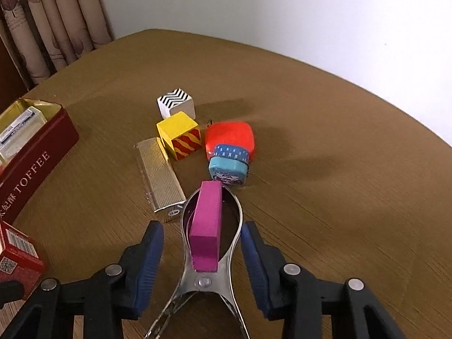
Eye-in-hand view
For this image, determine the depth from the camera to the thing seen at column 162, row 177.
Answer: 0.190 metres
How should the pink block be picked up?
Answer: Grip its sides gently and lift straight up.
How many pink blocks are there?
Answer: There is one pink block.
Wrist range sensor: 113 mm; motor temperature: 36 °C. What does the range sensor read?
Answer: 113 mm
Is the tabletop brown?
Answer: Yes, the tabletop is brown.
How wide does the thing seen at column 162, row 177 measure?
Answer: 0.028 metres
